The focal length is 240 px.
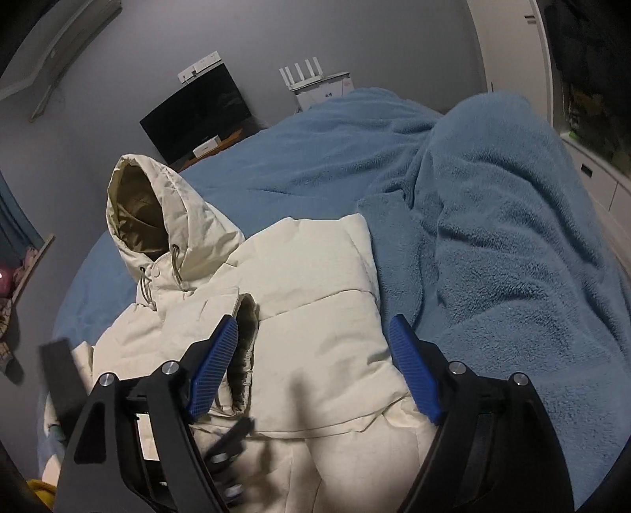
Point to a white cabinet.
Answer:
[599,174]

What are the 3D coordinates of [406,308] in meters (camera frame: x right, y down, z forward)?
(0.086, 0.048, 0.211)

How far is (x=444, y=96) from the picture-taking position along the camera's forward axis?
4.223 feet

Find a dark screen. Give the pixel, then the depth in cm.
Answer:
(197, 114), 122.5 cm

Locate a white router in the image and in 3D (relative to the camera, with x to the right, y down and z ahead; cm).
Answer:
(312, 82), at (-1.4, -104.7, 117.4)

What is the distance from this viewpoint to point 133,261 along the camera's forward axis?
348 millimetres

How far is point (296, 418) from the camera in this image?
157mm

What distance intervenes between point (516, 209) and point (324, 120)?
1.816 feet

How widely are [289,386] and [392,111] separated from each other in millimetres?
538

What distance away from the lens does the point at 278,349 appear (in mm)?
210

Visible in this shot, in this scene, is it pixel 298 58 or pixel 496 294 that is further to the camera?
pixel 298 58

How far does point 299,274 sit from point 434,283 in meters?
0.138

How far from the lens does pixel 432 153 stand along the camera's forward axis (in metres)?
0.227

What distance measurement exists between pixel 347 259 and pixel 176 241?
0.762ft

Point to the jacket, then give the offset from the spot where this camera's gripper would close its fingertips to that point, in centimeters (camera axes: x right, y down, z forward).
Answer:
(315, 284), offset (0.0, -1.1, 10.0)

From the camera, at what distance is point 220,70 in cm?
107.0

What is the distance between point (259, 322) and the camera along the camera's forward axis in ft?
0.766

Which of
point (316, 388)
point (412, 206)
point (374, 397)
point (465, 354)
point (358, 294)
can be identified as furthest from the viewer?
point (412, 206)

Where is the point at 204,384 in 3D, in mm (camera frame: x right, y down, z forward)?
(-40, 46, 73)

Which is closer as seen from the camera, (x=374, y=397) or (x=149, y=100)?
(x=374, y=397)

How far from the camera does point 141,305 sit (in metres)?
0.351

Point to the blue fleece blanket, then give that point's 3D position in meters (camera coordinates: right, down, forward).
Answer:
(493, 237), at (0.128, -0.014, 0.139)
